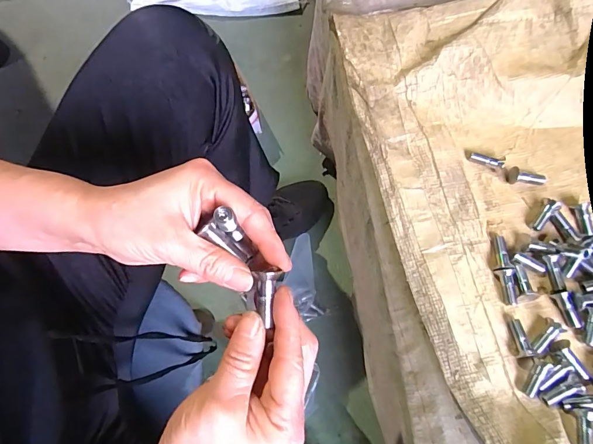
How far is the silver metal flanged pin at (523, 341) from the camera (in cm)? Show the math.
Opposite edges: (512, 318), (527, 358)
True size ~ 4.0 cm
Apparent size = sqrt((527 - 512)**2 + (358 - 318)**2) = 43 px
Focal length ~ 380 px
Distance from the camera = focal length * true size / apparent size = 380 * 4.0 / 43 = 35.3 cm
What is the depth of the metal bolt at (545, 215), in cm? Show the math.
Opposite edges: (555, 199), (536, 231)
True size ~ 3.9 cm
Apparent size = sqrt((555 - 536)**2 + (231 - 199)**2) = 37 px
Distance from the camera = focal length * true size / apparent size = 380 * 3.9 / 37 = 40.1 cm
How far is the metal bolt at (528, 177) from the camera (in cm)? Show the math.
Opposite edges: (505, 175), (546, 177)
True size ~ 4.4 cm
Apparent size = sqrt((546 - 505)**2 + (177 - 175)**2) = 41 px
Distance from the camera = focal length * true size / apparent size = 380 * 4.4 / 41 = 40.8 cm
